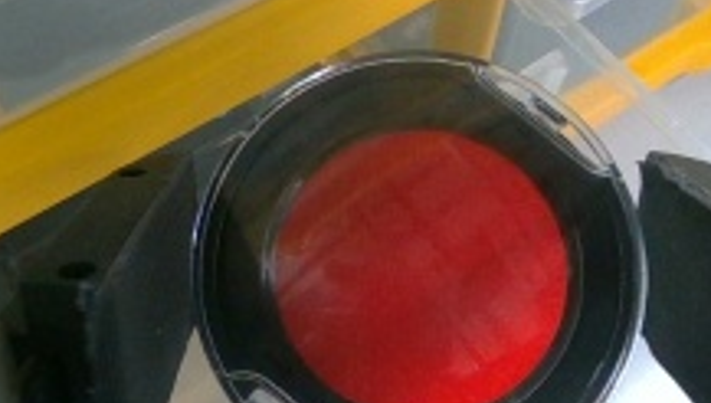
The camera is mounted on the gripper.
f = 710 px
### Which is farther out, the yellow organizer located at (168, 54) or pixel (99, 345)?
That would be the yellow organizer located at (168, 54).

### Compute the depth of the round red-centred case located at (421, 276) in camera coordinates. Answer in cm.
8.9 centimeters.

### Depth of pixel (352, 247) from the viewer, in cm?
I'd say 8.9 centimeters.

### What distance separates pixel (453, 194) from the camera, in cm?
Around 9.1 centimeters.

### I want to know how far pixel (54, 103) is from the camera. Answer in cm.
10.3 centimeters or so.

### Pixel (60, 332) — depth, in cm?
Estimated at 7.3 centimeters.

### What's the 3D distance the round red-centred case located at (421, 276) to the yellow organizer located at (168, 54), in cm?
approx 5.1 centimeters

